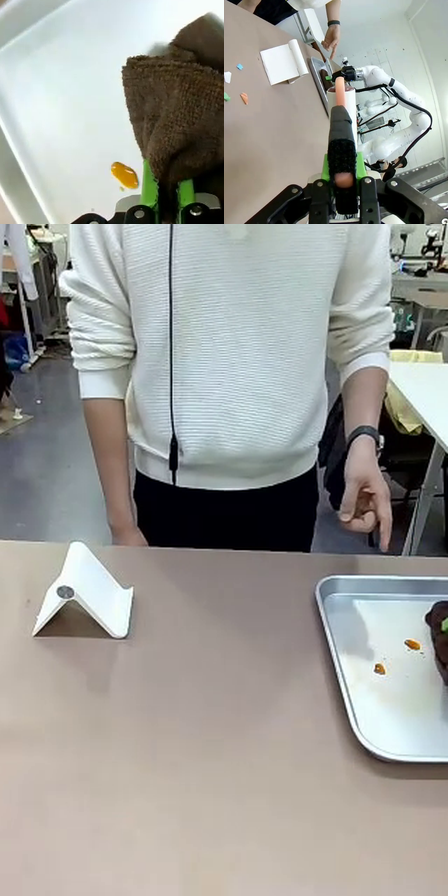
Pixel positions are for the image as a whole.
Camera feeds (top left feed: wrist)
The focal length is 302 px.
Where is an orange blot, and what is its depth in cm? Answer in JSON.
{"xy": [125, 173], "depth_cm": 19.9}
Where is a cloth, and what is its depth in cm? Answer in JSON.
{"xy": [202, 116], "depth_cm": 11.5}
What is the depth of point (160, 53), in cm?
15.9
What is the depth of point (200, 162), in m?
0.12
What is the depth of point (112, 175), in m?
0.21
